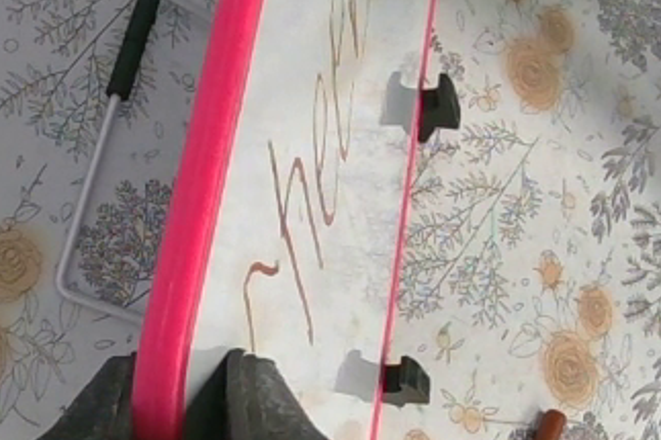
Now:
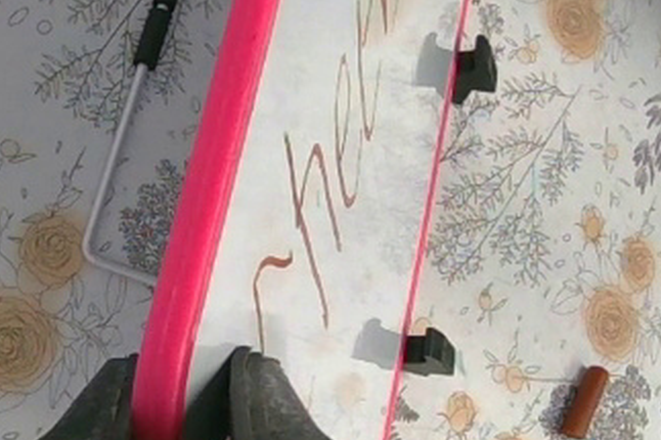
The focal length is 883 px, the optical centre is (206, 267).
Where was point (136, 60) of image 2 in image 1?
[107, 88]
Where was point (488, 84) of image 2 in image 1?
[452, 123]
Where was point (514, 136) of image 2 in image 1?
[474, 179]
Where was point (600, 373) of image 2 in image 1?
[558, 418]
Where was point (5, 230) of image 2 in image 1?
out of view
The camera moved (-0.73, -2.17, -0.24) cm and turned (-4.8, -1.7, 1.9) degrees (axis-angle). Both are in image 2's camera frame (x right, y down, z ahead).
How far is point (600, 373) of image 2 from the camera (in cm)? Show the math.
Same point in image 1: (558, 418)
Lens distortion: small
Without the rotation = (558, 418) rotated by (4.8, 1.7, -1.9) degrees = (589, 332)
Disparity in y = 332 - 373 = -41 px
Pixels from centre = 332 - 267 = 65 px
Depth = (focal length * move down - pixels from centre * move ahead) / disparity = (883 * (-2.17) - 65 * (-0.24)) / (-41) = (-1916.11 - (-15.6)) / (-41) = -1900.51 / (-41) = 46.4 cm
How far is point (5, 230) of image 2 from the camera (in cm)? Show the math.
Same point in image 1: out of view, so can't triangulate
Depth by eye: about 34.7 cm
